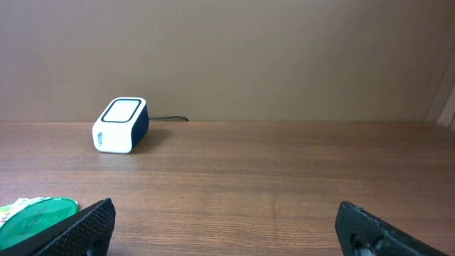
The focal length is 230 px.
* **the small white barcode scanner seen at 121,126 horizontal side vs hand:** Left.
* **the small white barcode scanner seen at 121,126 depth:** 18.8 in.
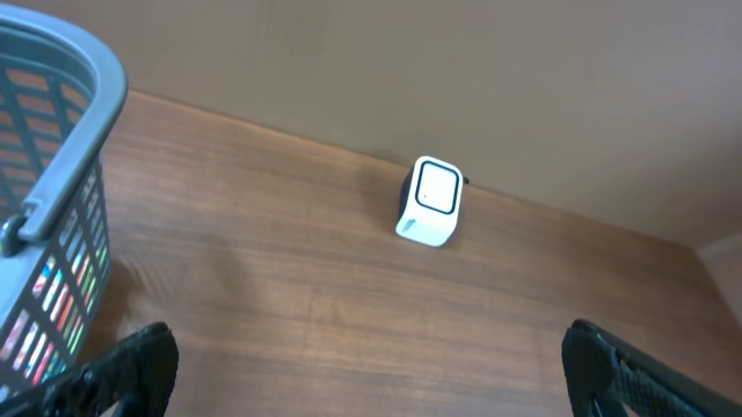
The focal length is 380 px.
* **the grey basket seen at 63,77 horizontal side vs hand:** Left.
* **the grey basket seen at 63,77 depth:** 10.8 in.
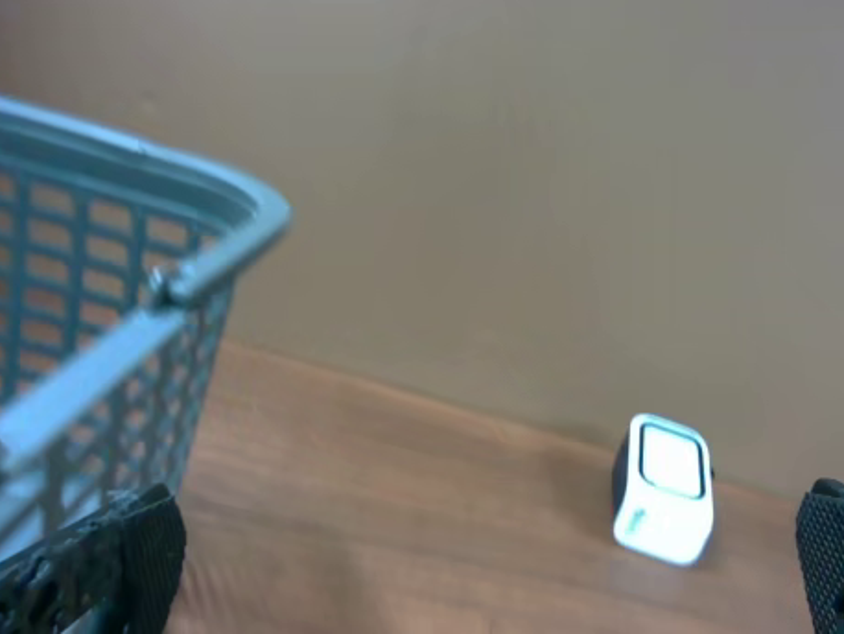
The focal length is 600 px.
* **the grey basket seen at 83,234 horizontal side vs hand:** Left.
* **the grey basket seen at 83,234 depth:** 14.2 in.
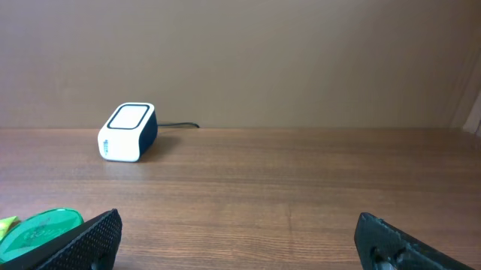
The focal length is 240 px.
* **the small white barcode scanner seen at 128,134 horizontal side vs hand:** Left.
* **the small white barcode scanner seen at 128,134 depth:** 18.8 in.
